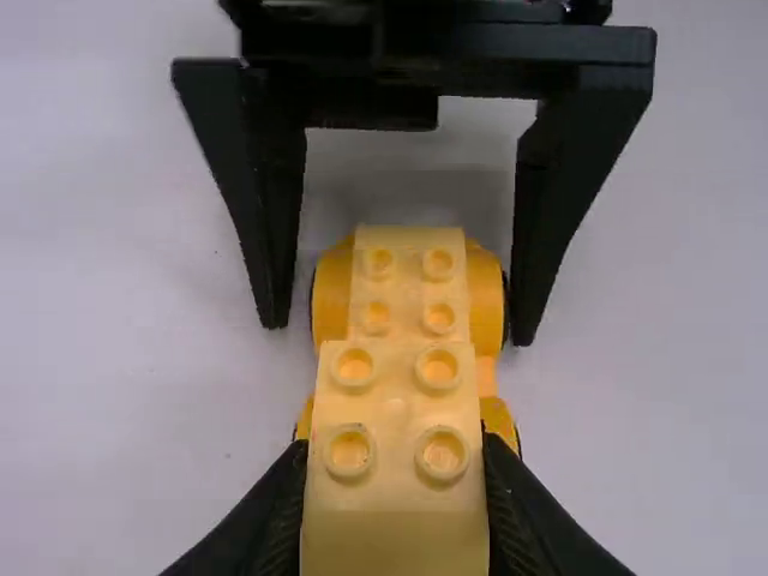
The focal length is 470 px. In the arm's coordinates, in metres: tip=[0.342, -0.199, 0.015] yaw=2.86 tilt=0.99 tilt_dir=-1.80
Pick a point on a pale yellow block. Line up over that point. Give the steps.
Pale yellow block: pixel (396, 485)
Where the gripper would land: (396, 462)
Error right in the picture ≈ 0.002 m
Error up in the picture ≈ -0.007 m
Picture right, in the arm's axes = (cos(yaw), sin(yaw)) = (cos(2.86), sin(2.86)) = (-0.961, 0.278)
Picture up, in the arm's axes = (-sin(yaw), cos(yaw)) = (-0.278, -0.961)
Move = error right × picture right + error up × picture up = 0.002 × (-0.961, 0.278) + (-0.007) × (-0.278, -0.961) = (0.000, 0.007) m
New position = tip + move = (0.342, -0.199) + (0.000, 0.007) = (0.342, -0.192) m
Distance to move = √(0.000² + 0.007²) = 0.007 m
Lined up already (within 0.02 m)? 0.007 < 0.02, so yes
